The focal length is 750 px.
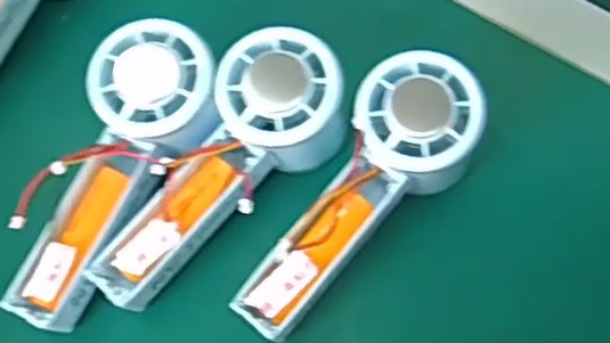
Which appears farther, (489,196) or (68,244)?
(489,196)

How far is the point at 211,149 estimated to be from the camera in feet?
1.20

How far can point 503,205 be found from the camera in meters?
0.46

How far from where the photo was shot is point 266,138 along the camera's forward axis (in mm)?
347

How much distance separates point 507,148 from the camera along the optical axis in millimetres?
444

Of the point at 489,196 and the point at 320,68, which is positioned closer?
the point at 320,68

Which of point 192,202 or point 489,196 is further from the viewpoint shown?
point 489,196

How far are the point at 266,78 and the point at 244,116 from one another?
21mm

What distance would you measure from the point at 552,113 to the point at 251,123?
0.19m

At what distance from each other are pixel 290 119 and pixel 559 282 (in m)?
0.25

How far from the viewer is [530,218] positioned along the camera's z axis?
0.47 metres

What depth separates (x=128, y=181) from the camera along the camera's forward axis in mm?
364

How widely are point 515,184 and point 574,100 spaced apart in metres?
0.06

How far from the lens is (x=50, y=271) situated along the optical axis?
1.163 feet

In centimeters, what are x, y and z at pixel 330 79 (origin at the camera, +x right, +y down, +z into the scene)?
(1.2, -4.2, 34.5)

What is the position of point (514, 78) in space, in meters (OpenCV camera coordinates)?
(0.124, -0.055, 0.434)

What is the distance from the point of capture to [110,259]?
356mm

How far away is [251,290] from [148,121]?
0.09 metres

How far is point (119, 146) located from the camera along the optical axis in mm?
367

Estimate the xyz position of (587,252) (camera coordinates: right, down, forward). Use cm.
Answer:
(18.7, 5.3, 47.8)

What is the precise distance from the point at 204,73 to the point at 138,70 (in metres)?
0.03
